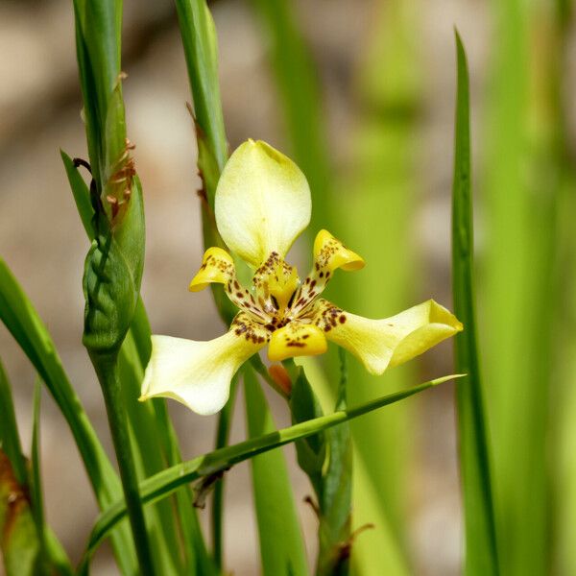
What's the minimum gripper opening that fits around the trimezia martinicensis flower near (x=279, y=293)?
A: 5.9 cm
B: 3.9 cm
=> A
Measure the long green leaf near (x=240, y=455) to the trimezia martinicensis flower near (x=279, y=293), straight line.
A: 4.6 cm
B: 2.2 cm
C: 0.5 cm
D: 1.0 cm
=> A
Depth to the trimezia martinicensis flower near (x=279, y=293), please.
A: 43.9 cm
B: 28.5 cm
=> B
